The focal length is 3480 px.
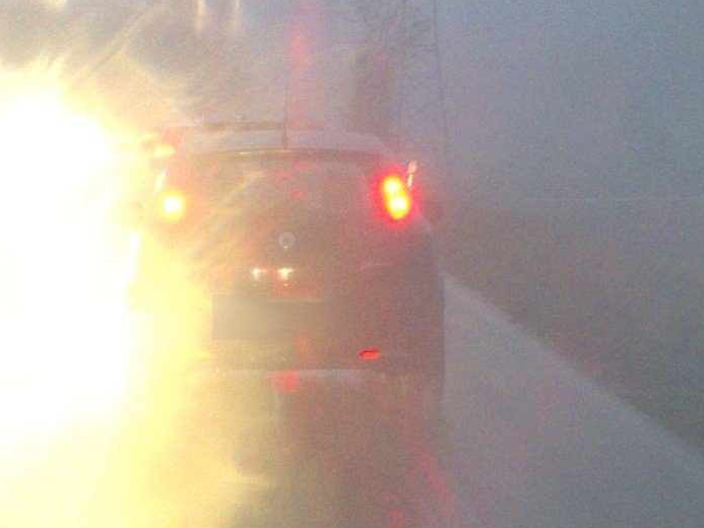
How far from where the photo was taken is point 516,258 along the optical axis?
17031 millimetres

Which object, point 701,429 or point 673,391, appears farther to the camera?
point 673,391

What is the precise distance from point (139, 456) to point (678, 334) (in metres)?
5.76

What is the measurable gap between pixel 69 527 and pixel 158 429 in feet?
2.13

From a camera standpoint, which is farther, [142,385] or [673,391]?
[673,391]

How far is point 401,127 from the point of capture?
675 inches

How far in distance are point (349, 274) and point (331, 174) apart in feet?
1.69

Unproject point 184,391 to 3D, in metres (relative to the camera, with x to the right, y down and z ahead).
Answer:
(-0.82, 0.62, 17.04)

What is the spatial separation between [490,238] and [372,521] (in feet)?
4.94

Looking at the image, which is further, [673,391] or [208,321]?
[673,391]

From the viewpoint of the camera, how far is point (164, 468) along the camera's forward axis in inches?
673

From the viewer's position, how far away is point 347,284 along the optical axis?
17.1m

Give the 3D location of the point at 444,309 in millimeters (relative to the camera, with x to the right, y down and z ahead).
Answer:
(452, 218, 17118)

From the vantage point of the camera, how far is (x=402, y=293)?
56.4 ft

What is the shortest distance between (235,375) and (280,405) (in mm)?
270

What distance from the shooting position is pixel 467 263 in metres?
17.2

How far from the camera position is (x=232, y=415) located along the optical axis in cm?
1709

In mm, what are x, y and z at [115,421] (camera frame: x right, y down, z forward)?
(-1156, 766, 17044)

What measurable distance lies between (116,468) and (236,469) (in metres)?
0.59

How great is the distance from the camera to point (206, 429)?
17130mm

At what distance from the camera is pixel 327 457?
672 inches
